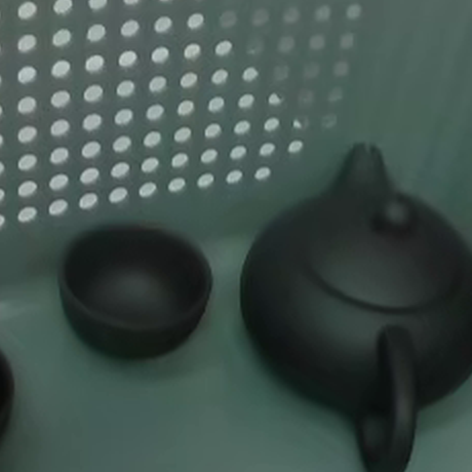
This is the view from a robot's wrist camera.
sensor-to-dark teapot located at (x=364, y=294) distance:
395 millimeters
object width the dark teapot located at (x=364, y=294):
76 millimeters
